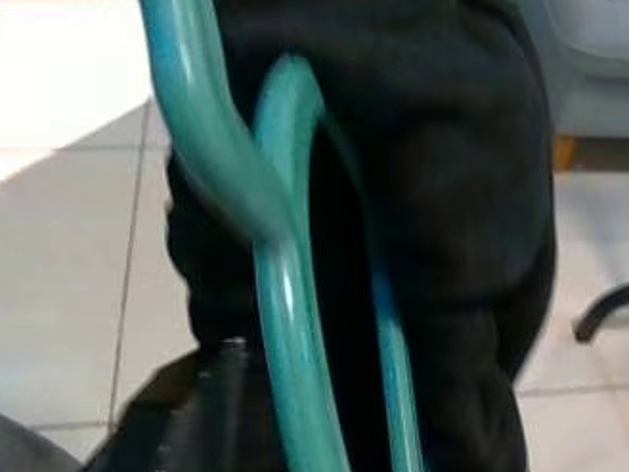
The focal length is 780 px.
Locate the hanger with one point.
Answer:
(278,350)

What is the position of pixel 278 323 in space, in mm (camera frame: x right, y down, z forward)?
(-5, 12, 102)

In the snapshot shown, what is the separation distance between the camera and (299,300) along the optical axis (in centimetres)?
10.2

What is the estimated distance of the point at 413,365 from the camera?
0.15 metres

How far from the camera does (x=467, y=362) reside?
14.9 centimetres

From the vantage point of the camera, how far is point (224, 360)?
99 millimetres

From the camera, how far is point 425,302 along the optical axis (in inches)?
5.86

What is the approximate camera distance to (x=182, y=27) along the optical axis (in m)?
0.08

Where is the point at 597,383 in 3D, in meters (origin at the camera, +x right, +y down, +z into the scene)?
(0.394, 0.205, 1.034)

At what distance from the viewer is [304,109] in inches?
4.85

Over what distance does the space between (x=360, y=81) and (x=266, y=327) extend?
0.05 m

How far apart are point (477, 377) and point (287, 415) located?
5.6 centimetres

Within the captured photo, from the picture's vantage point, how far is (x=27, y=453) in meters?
0.44
